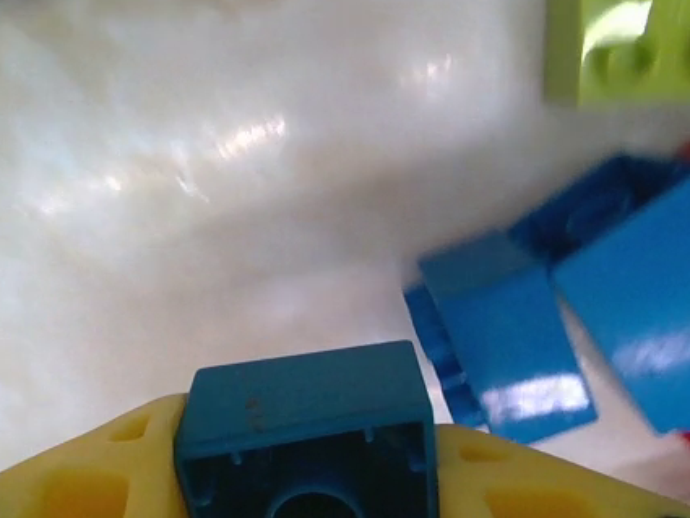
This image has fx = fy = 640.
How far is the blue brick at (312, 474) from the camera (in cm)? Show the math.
True size ≈ 3.0 cm
Opposite edges: (181, 481), (436, 469)
Size in the image = √((436 − 181)² + (481 − 469)²) = 255 px
Distance = focal length × true size / size in the image = 640 × 3.0 / 255 = 7.5 cm
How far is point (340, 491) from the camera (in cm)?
7.7
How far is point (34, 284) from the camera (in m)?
0.14
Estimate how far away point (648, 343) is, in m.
0.11
